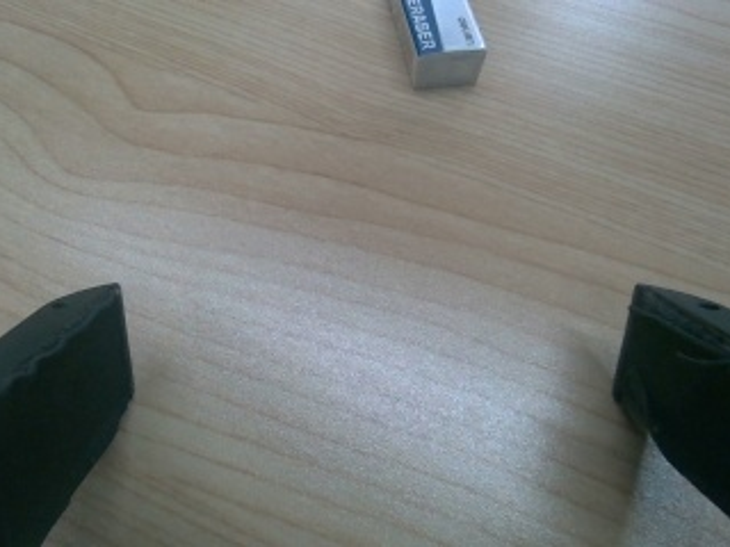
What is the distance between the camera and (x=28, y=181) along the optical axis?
0.114 m

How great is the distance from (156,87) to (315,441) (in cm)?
10.1

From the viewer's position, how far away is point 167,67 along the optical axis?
0.437 feet

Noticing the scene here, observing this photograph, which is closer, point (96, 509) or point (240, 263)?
point (96, 509)

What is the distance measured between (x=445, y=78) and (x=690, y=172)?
6.4 centimetres

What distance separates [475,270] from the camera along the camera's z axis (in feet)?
0.365

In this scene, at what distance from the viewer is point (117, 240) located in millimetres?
108

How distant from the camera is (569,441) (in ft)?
0.318

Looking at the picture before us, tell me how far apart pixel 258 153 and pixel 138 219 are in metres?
0.033

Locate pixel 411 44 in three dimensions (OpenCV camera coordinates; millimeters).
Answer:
(12, -59, 129)

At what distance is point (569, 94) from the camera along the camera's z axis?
0.136 m

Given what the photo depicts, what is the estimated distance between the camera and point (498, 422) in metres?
0.097

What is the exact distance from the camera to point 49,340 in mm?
61

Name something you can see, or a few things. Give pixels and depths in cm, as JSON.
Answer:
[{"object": "small white eraser", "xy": [439, 35], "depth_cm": 12.7}]

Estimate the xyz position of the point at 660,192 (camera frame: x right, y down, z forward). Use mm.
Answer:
(71, -19, 124)

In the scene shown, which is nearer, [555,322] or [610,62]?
[555,322]

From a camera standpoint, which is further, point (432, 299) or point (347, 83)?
point (347, 83)

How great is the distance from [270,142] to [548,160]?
69 millimetres
